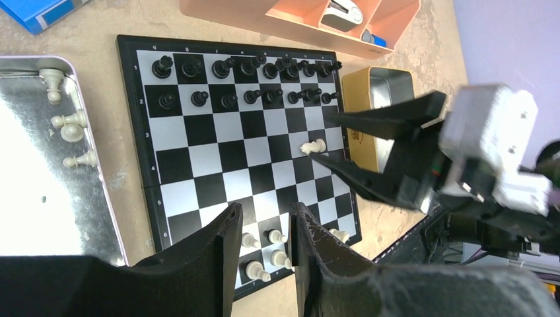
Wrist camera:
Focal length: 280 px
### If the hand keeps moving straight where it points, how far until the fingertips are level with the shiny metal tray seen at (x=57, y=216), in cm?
4.3 cm.

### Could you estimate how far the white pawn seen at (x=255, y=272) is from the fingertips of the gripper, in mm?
194 mm, roughly.

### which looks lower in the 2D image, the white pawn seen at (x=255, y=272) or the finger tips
The white pawn seen at (x=255, y=272) is lower in the 2D image.

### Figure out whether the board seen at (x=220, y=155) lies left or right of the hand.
My answer: left.

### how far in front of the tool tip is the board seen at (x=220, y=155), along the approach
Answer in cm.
12.9 cm along the approach axis.

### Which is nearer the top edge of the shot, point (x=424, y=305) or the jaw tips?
The jaw tips are closer to the top edge than point (x=424, y=305).

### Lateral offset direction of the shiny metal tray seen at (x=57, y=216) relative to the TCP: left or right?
Pretty sure it's left.

